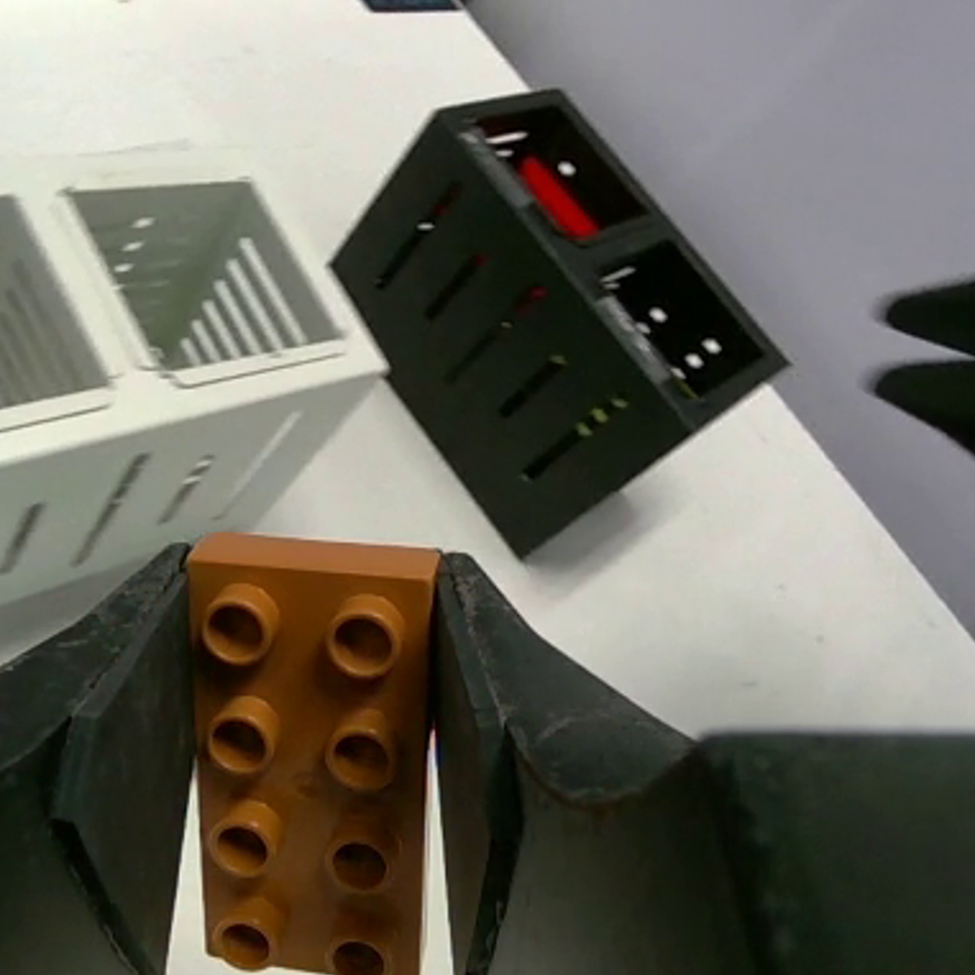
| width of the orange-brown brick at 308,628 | 3 centimetres |
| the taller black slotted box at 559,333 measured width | 16 centimetres |
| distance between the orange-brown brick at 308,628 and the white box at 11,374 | 25 centimetres |
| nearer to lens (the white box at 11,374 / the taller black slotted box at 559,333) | The white box |
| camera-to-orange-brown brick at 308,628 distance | 13 centimetres |
